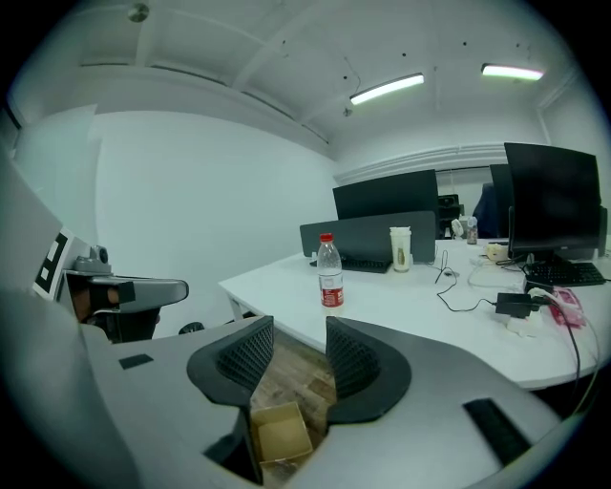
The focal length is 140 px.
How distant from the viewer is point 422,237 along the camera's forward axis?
554mm

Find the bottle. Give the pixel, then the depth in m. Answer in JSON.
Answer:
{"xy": [330, 271], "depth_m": 0.351}

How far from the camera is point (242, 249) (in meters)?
1.563

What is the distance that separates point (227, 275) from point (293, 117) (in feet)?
10.308

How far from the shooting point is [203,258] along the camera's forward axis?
124.7 cm

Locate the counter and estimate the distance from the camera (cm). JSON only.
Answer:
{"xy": [420, 314], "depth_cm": 29.7}

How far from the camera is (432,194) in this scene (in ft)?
1.909

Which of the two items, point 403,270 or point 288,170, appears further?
point 288,170

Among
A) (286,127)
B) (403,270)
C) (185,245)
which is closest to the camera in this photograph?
(403,270)

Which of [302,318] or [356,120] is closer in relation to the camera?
[302,318]

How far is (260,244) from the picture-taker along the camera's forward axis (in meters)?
1.742

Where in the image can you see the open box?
[280, 435]

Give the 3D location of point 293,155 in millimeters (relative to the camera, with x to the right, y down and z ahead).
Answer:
(-181, -1566, 2252)

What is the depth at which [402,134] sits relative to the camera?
7.437ft

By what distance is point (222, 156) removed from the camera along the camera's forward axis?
1360mm

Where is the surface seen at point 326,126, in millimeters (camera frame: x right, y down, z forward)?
(576, -3000, 3001)

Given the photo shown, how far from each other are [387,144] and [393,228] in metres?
3.261

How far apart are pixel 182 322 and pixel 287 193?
2078 mm

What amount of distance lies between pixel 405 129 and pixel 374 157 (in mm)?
931

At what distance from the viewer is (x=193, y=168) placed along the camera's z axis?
113.6 centimetres
